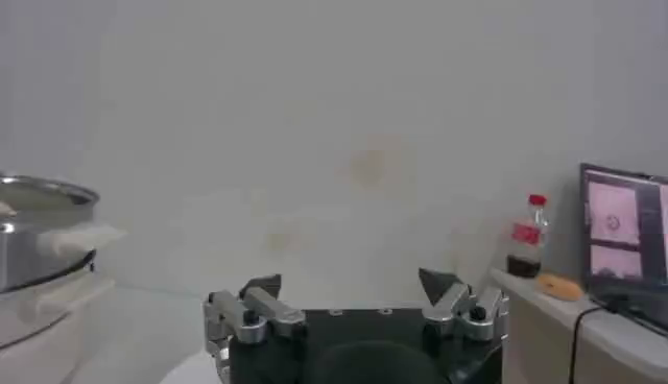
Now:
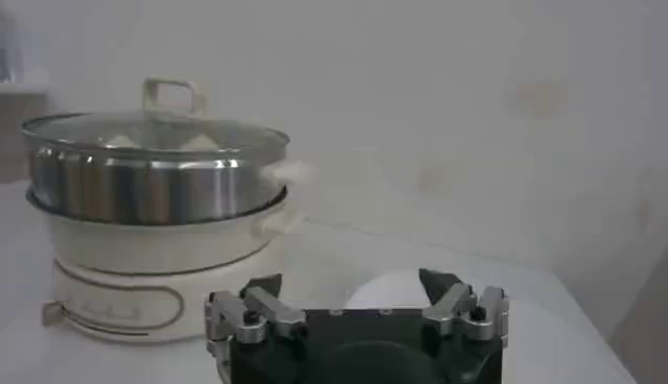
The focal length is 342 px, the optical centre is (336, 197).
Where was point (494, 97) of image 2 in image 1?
[330, 165]
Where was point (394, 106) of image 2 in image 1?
[239, 170]
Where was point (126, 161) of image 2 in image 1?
out of view
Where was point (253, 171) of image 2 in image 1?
[29, 238]
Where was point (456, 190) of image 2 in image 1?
[302, 251]
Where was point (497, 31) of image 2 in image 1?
[330, 109]
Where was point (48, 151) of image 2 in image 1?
out of view
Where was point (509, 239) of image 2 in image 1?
[352, 297]
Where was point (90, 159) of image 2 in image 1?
out of view
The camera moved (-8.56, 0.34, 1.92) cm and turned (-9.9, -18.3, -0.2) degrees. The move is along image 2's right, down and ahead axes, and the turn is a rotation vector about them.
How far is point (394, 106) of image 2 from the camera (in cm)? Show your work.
In image 1: (239, 170)
Lens distortion: small
Corrected for the turn = (239, 170) rotated by (9.9, 18.3, 0.2) degrees = (350, 111)
Disparity in x = 350 - 394 = -44 px
Pixels from centre = 350 - 336 = 14 px
Depth = (focal length * move right - pixels from centre * move ahead) / disparity = (342 * (-8.56) - 14 * 1.92) / (-44) = (-2927.52 - 26.88) / (-44) = -2954.4 / (-44) = 67.1 cm
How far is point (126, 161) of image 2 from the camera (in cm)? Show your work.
In image 1: out of view, so can't triangulate
Depth: about 30.1 cm
